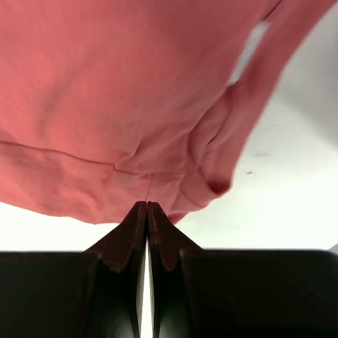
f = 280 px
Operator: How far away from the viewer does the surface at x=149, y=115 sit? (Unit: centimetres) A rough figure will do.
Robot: 14cm.
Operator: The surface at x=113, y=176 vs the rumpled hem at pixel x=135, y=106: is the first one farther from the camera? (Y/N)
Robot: Y.
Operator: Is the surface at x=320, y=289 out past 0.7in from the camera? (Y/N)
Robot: Y.
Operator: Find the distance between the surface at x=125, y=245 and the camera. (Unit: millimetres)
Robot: 83mm.
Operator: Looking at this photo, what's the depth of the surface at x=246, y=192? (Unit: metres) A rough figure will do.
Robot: 0.22m.
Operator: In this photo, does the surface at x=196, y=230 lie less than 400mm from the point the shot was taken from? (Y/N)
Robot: Y.
